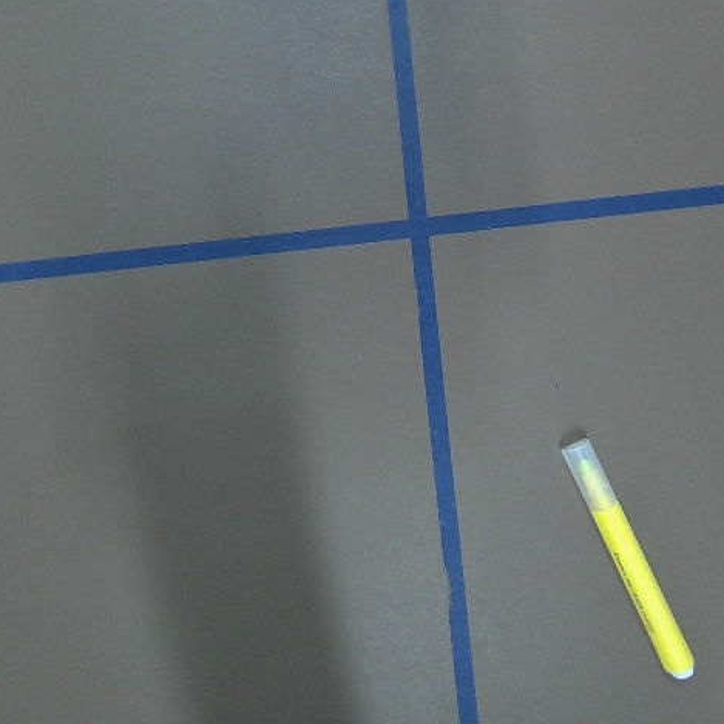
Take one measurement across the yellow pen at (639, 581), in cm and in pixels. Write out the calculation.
Actual span: about 13.4 cm
Edges: (574, 444), (686, 678)
Apparent span = sqrt((686 - 574)^2 + (678 - 444)^2) = 259 px
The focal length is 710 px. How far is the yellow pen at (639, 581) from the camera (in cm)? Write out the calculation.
Distance = focal length * actual span / apparent span = 710 * 13.4 / 259 = 36.7 cm
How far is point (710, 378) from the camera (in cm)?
37.9
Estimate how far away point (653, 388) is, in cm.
38.0
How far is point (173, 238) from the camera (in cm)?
38.3
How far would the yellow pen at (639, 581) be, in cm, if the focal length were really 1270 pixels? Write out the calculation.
Distance = focal length * actual span / apparent span = 1270 * 13.4 / 259 = 65.7 cm
